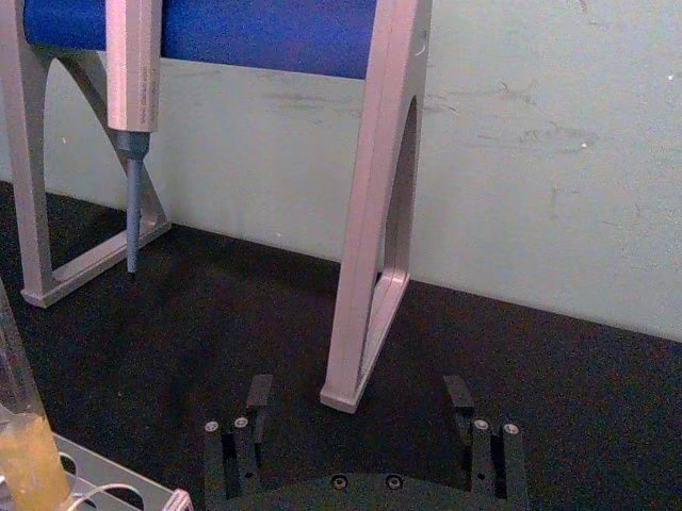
For the spot at (634,115) versus the spot at (438,229), closer to the camera is the spot at (634,115).
As for the spot at (338,396) and the spot at (555,211), the farther away is the spot at (555,211).
From where the picture was taken, the spot at (51,68) is about 46.0 cm away.
The distance between the lens and the spot at (432,114) is 34.4 cm.
The spot at (64,162) appears at a camera distance of 52.2 cm.
The Euclidean distance from the spot at (634,115) to the spot at (64,162) measures 60.1 cm.
The real-world distance between the spot at (338,396) and the spot at (438,229) is approximately 18.5 cm.
The vector from the spot at (432,114) to the spot at (555,211) has a length of 13.2 cm.
